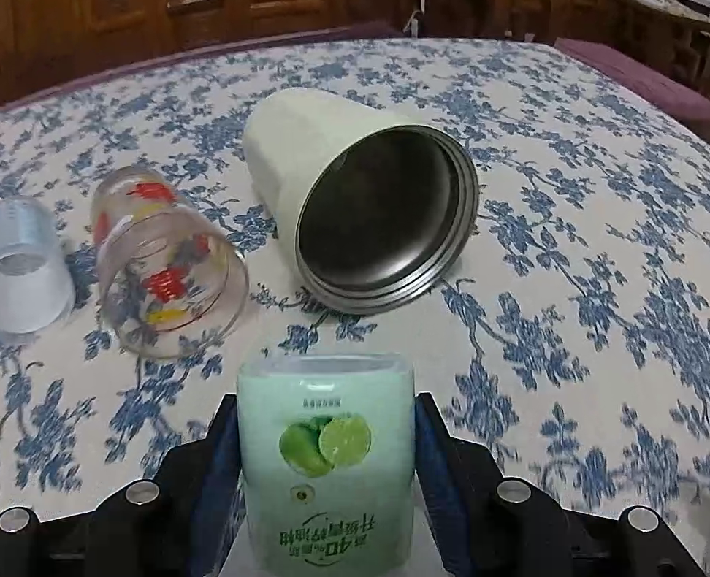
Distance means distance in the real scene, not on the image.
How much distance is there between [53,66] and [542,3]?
1.266 metres

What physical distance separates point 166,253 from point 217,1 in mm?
1126

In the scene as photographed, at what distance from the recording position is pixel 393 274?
0.733 feet

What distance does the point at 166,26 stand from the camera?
1011 mm

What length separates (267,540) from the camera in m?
0.095

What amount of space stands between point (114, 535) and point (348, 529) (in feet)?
0.185

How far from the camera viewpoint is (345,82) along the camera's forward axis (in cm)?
45.8

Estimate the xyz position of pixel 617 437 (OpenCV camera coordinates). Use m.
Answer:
(0.116, 0.064, 0.164)

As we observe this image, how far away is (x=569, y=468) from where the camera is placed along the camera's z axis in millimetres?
156

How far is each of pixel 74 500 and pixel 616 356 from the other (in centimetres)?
25.5

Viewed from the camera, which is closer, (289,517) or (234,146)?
(289,517)

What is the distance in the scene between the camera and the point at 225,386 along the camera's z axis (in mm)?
186

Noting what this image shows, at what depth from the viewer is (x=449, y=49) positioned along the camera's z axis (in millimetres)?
580

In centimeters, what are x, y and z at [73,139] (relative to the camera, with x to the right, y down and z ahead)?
(-29.7, -16.1, 39.0)

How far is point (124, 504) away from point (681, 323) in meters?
0.272

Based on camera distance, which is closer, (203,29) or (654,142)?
(654,142)

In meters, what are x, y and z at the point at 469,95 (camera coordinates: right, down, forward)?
(0.124, -0.205, 0.437)

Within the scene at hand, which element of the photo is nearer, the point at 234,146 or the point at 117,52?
the point at 234,146

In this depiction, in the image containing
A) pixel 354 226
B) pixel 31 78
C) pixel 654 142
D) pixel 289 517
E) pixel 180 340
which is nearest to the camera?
pixel 289 517

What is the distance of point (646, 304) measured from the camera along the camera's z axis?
0.220m

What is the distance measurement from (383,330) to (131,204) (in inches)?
5.15

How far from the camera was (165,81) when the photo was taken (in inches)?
19.69

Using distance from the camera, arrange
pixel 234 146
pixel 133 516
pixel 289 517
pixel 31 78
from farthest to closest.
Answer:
pixel 31 78, pixel 234 146, pixel 289 517, pixel 133 516
